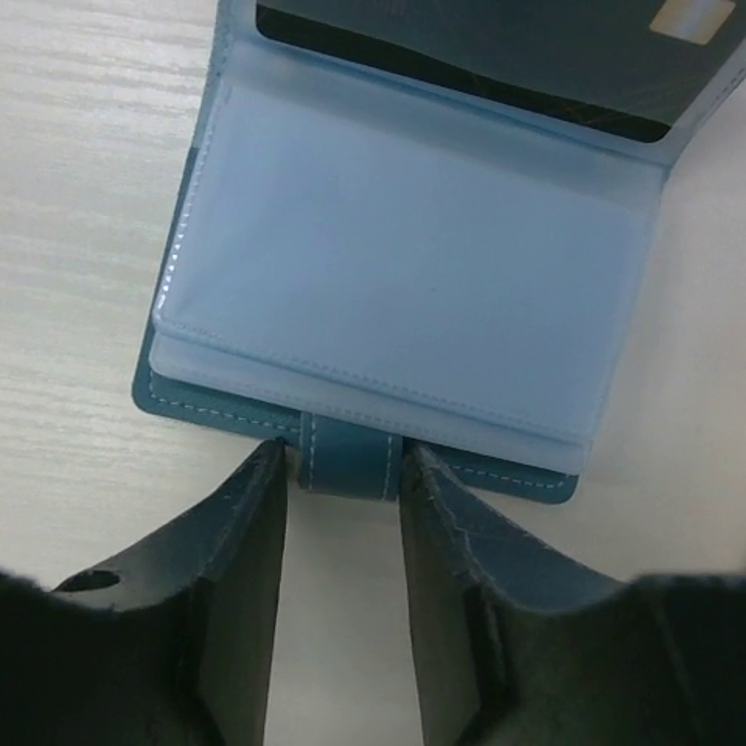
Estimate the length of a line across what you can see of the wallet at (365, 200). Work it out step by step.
Actual span ≈ 9.7 cm
Edge pixels: (187, 160), (643, 263)
Apparent span = sqrt((643 - 187)^2 + (263 - 160)^2) = 467 px
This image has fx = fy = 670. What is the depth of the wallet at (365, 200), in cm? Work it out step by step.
Depth = focal length * actual span / apparent span = 670 * 9.7 / 467 = 13.9 cm
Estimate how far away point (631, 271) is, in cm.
14.2
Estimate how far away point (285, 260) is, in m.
0.133
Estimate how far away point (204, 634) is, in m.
0.061
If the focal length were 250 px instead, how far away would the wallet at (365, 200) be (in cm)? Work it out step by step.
Depth = focal length * actual span / apparent span = 250 * 9.7 / 467 = 5.2 cm
